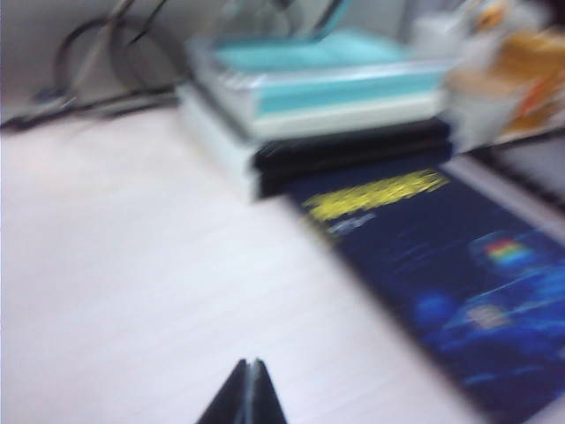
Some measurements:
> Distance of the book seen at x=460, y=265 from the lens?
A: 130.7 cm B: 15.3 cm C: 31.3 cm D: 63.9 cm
C
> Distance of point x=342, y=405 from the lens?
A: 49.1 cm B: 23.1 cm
B
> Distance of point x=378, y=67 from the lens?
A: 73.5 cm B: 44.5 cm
B
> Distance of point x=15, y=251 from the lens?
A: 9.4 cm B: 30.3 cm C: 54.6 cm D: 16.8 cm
B
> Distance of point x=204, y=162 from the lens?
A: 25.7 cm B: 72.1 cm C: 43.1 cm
C
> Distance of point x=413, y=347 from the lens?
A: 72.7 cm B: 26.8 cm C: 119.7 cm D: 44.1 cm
B
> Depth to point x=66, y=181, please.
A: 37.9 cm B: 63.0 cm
A
